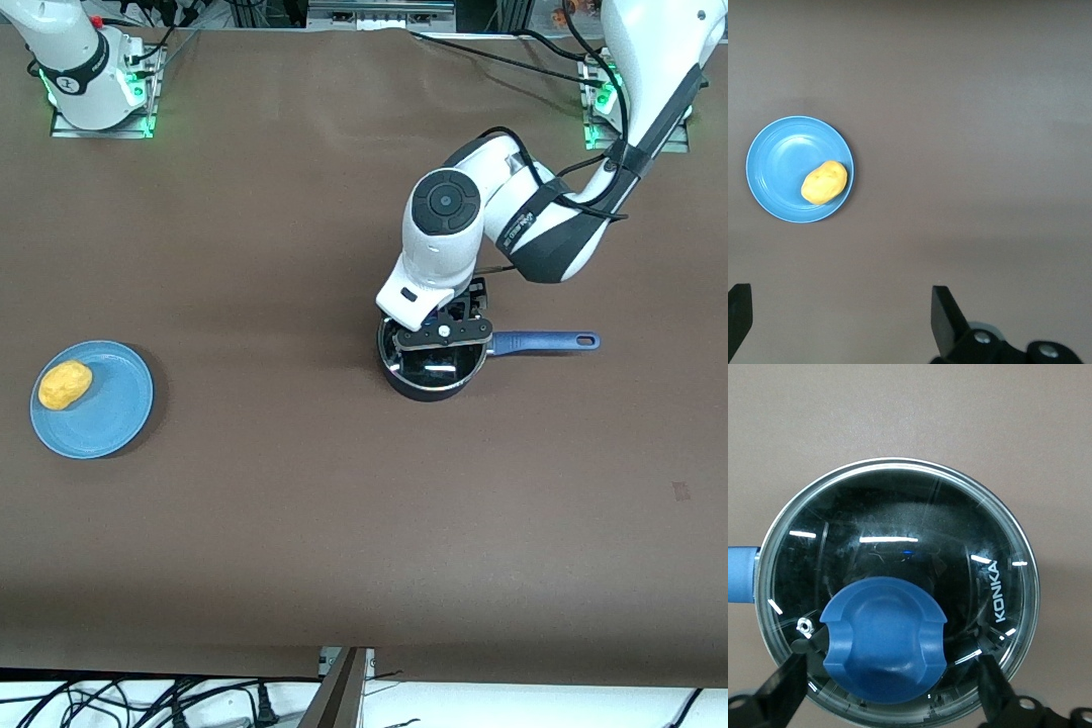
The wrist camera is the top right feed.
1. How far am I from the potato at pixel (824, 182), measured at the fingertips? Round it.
39 cm
